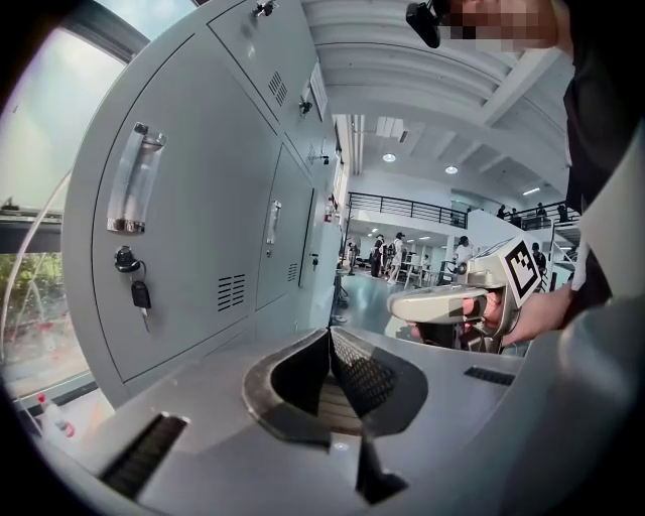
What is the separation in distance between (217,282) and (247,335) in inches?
6.68

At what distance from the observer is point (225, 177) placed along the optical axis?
195mm

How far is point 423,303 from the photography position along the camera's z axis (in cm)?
13.4

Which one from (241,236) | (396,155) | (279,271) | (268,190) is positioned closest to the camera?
(241,236)

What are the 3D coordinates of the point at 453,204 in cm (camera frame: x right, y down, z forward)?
(511.6, -203.4, 480.7)

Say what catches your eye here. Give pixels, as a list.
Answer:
- key (140, 295)

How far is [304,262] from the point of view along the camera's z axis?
623 mm

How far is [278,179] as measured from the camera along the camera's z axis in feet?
1.131

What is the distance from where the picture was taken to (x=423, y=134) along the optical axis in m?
3.402

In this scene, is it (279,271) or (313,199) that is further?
(313,199)

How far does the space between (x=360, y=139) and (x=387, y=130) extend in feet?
3.089

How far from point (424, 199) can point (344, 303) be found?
5.418 metres

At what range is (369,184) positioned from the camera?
5.633m

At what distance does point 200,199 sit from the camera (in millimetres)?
162

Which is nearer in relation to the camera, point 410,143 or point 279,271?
point 279,271

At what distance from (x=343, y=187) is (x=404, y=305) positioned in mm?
5804

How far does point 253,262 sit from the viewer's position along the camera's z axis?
12.15 inches

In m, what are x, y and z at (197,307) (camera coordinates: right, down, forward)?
(-0.186, 0.078, 0.178)
